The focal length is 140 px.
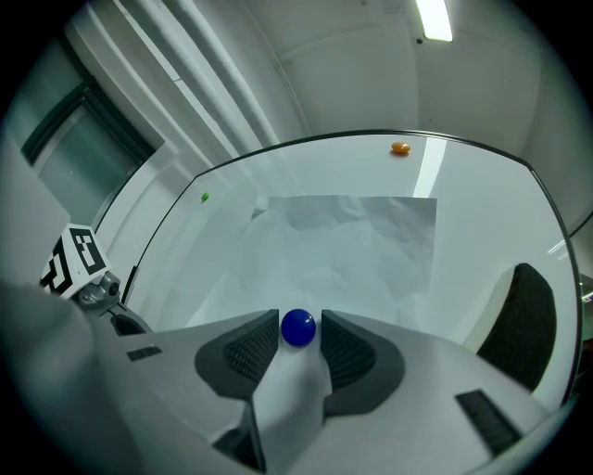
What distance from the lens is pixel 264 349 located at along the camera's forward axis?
78mm

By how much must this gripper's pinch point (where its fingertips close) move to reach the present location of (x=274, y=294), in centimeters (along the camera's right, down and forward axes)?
(-1.6, 0.0, 2.1)

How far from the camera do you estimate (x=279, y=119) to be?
3.939 feet

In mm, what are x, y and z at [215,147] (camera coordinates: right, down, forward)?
(-583, -642, 793)

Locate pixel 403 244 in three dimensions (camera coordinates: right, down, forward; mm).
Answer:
(91, 5, 105)

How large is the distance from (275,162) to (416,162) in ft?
0.85

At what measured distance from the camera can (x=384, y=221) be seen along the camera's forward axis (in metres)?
0.12

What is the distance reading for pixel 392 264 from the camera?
0.332 ft

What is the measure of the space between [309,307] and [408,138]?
30.1cm

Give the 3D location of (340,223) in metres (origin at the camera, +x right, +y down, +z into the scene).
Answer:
(0.043, -0.016, 0.141)

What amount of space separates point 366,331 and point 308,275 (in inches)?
2.80

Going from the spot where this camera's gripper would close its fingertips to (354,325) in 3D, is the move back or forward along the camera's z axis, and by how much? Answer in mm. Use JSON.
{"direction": "back", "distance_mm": 35}

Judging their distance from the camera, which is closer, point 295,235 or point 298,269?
point 298,269

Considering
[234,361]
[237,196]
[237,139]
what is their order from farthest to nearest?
[237,139] → [237,196] → [234,361]

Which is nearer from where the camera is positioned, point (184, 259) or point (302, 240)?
point (302, 240)

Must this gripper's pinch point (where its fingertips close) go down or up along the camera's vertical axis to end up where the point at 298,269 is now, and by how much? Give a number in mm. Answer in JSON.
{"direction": "up", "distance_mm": 24}

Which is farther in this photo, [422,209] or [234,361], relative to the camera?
[422,209]

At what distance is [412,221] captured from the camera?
0.11m

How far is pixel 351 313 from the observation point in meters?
0.10

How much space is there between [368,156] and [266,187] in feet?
0.58

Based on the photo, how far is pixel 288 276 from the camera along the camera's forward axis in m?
0.13

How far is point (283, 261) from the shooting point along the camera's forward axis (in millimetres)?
143

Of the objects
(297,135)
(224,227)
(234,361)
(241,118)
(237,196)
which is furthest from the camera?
(297,135)

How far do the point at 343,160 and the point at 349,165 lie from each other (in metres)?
0.02

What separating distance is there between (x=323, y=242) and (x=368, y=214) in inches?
2.12

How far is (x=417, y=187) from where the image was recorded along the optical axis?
12.6 centimetres

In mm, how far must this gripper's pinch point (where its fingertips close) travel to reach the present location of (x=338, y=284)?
43
